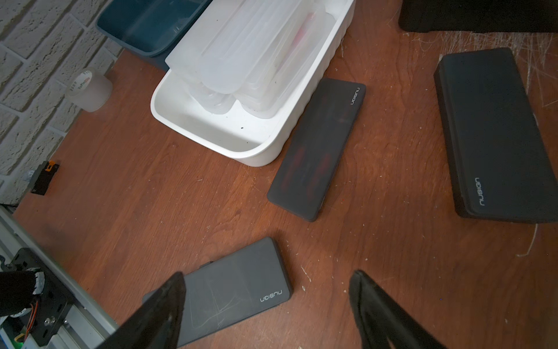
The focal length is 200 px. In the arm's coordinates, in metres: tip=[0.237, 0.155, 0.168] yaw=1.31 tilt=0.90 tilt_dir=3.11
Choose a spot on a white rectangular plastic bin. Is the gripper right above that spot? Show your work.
White rectangular plastic bin: pixel (248, 138)
Spot straight below the gripper: (305, 270)
Offset right in the picture ≈ -0.082 m
Offset up in the picture ≈ 0.183 m
Picture right, in the arm's axes = (cos(yaw), sin(yaw)) = (cos(1.31), sin(1.31)) = (0.258, 0.966)
Picture up, in the arm's axes = (-sin(yaw), cos(yaw)) = (-0.966, 0.258)
Move = offset right * picture right + offset up * picture up = -0.082 * (0.258, 0.966) + 0.183 * (-0.966, 0.258) = (-0.198, -0.032) m
Target = tip + move = (0.237, 0.155) + (-0.198, -0.032) = (0.039, 0.123) m
Distance to move = sqrt((-0.198)^2 + (-0.032)^2) = 0.201 m
Lined up (within 0.02 m)? 0.201 >= 0.02, so no
